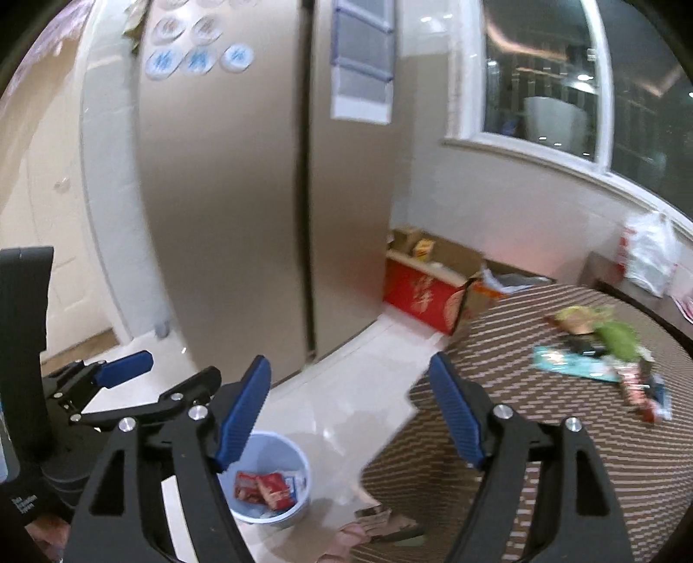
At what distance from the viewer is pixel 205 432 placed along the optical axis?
2.53 inches

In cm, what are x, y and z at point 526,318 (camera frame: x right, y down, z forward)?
(20.9, 3.4, 26.2)

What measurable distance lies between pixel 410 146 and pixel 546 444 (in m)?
1.441

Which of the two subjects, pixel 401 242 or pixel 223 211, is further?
pixel 401 242

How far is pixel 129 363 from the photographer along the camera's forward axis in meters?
0.142

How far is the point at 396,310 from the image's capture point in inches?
56.35

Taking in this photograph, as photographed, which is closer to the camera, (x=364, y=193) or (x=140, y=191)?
(x=140, y=191)

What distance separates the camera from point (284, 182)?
649mm

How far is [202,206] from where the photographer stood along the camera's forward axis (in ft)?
1.696

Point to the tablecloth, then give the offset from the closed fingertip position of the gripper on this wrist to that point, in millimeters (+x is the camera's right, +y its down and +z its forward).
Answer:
(542,390), offset (165, 49, 43)

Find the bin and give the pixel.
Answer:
[299,465]

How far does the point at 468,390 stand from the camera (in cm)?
8.5

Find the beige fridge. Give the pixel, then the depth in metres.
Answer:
(260, 173), 0.585 metres

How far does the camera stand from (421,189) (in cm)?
129.1

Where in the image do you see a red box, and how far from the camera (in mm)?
[419, 298], 1283 mm

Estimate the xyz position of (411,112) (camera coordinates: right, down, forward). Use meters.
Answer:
(0.329, -0.914, 1.132)

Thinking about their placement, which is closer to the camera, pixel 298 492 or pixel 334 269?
pixel 298 492

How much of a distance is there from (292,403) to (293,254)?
0.540m

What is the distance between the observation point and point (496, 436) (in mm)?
64

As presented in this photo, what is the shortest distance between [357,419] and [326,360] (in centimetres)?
31.5

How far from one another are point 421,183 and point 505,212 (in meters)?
0.465

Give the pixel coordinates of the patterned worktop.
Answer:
[567, 398]
